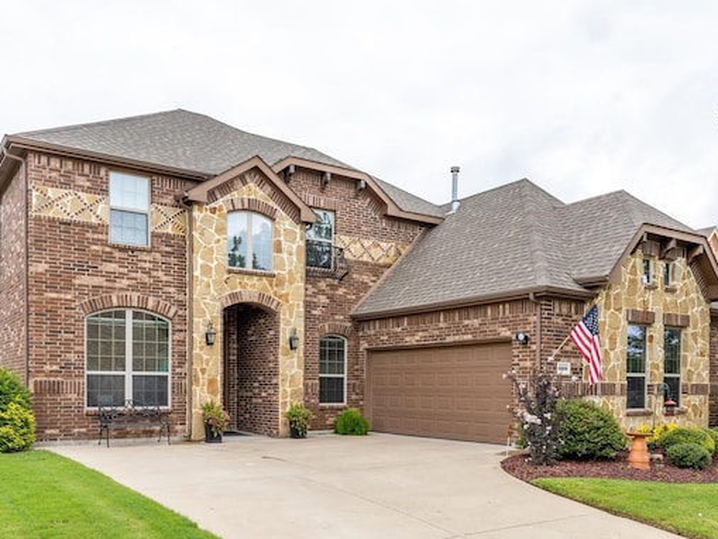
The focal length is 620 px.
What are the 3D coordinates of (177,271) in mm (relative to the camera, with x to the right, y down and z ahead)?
(-4063, 46, 13677)

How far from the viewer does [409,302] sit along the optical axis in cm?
1536

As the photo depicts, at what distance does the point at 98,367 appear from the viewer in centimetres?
1249

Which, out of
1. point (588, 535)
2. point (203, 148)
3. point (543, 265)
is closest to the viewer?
point (588, 535)

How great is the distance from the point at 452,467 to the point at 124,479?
5016 millimetres

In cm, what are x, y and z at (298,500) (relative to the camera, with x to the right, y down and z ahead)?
(-73, 278, 747)

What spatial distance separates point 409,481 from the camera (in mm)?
8837

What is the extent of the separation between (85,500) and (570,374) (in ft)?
30.5

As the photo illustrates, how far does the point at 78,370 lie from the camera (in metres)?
12.2

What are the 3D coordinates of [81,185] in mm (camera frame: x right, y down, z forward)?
(-5768, -1744, 12613)

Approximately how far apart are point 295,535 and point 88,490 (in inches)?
114

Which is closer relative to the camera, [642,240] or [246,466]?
[246,466]

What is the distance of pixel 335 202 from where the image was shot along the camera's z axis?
54.9 feet

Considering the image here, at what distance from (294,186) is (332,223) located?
147 cm

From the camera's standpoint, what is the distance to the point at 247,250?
47.6ft

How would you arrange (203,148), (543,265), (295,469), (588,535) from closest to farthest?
(588,535) < (295,469) < (543,265) < (203,148)

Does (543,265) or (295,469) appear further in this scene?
(543,265)

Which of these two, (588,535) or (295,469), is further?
(295,469)

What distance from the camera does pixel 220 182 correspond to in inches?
547

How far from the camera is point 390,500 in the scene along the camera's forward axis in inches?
300

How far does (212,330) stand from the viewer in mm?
13615

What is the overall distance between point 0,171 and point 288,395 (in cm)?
813

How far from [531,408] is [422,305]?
198 inches
